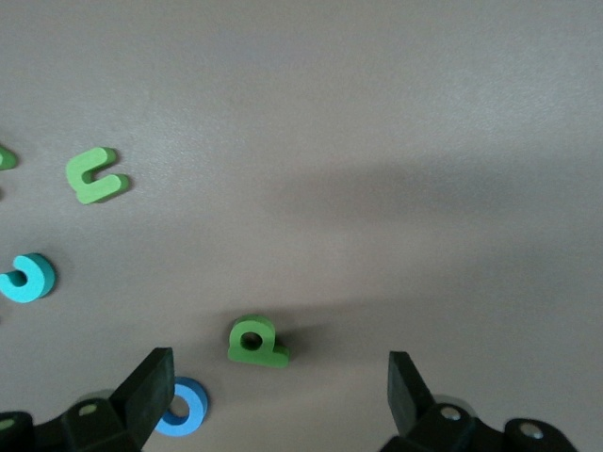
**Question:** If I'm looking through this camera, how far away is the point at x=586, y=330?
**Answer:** 20.1 centimetres

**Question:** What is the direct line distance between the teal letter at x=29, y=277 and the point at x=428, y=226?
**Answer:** 20.8 centimetres

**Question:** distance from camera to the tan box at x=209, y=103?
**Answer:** no tan box in this image

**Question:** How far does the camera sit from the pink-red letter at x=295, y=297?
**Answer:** not in frame

